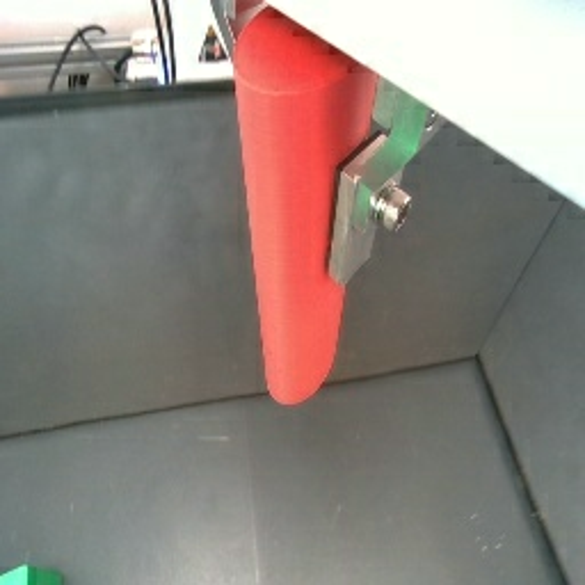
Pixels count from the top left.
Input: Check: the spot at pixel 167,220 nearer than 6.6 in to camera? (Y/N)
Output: N.
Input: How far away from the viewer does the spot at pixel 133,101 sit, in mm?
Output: I'd estimate 297 mm.
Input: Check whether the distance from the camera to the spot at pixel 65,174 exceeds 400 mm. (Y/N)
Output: N.
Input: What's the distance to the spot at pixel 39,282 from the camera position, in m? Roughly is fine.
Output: It's about 0.31 m away.
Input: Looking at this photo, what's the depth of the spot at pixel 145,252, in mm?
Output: Estimated at 316 mm.
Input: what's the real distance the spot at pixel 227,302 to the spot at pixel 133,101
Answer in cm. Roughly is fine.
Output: They're about 15 cm apart.
